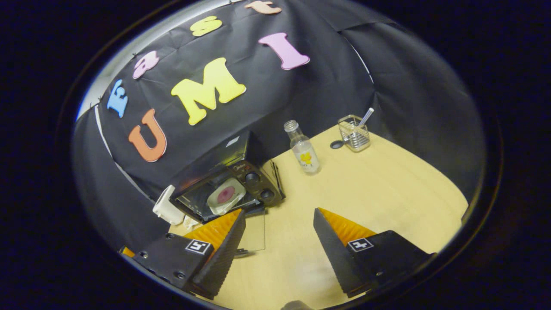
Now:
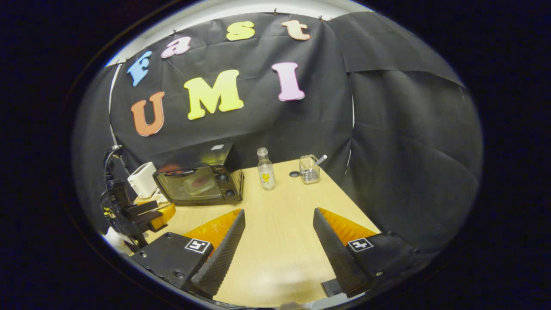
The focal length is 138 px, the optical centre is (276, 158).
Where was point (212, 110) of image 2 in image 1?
[212, 106]
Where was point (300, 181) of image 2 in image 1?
[348, 151]
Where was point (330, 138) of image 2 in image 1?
[355, 97]
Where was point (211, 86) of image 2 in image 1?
[200, 82]
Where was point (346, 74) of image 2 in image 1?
[338, 33]
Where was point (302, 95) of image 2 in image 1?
[307, 59]
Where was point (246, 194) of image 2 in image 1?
[288, 188]
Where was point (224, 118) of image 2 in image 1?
[230, 110]
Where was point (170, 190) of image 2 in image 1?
[196, 210]
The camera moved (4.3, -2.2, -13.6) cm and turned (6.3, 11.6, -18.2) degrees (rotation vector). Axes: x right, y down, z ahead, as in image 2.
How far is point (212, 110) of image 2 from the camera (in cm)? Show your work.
Same point in image 1: (212, 106)
Lens distortion: too large to triangulate
Estimated depth ≈ 71.4 cm
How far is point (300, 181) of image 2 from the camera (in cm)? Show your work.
Same point in image 1: (348, 151)
Lens distortion: too large to triangulate
Estimated depth ≈ 60.3 cm
